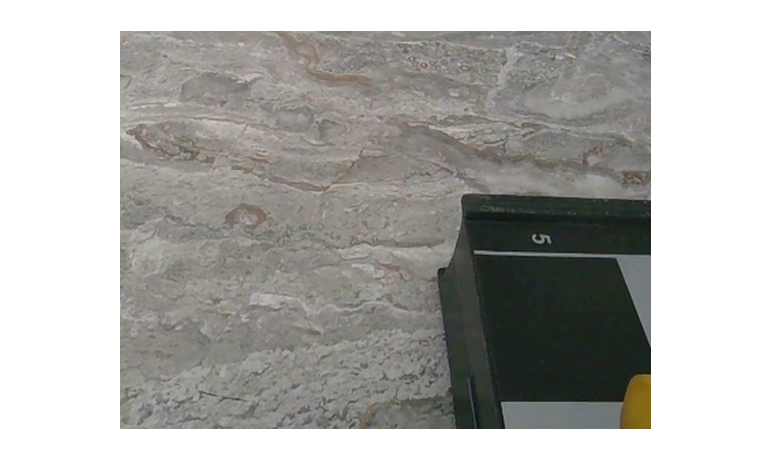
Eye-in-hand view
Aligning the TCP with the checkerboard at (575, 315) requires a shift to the right.
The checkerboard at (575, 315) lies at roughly 0.134 m from the camera.
